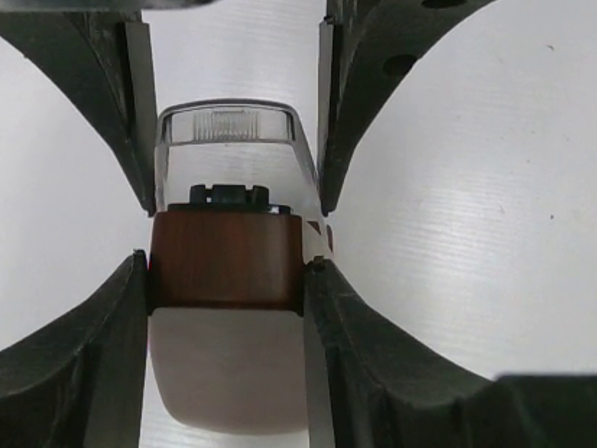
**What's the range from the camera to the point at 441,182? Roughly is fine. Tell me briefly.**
The depth of the point at 441,182 is 14 in.

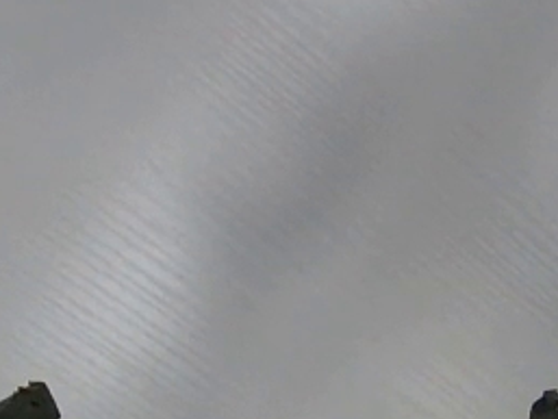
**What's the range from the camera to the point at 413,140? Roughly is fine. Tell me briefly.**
The depth of the point at 413,140 is 12 in.

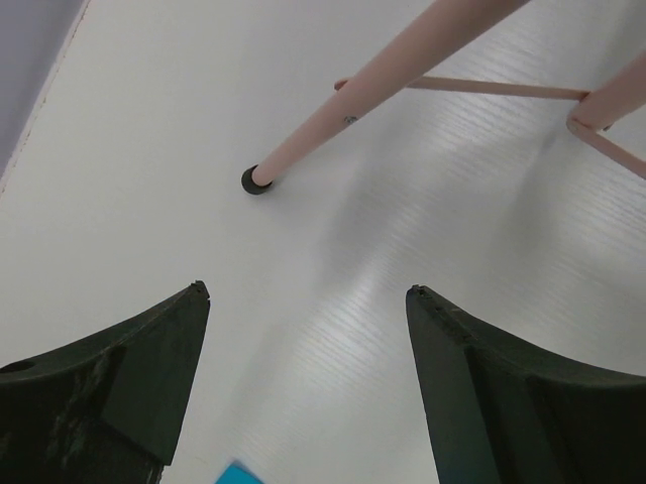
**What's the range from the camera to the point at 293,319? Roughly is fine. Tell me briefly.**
The depth of the point at 293,319 is 11 in.

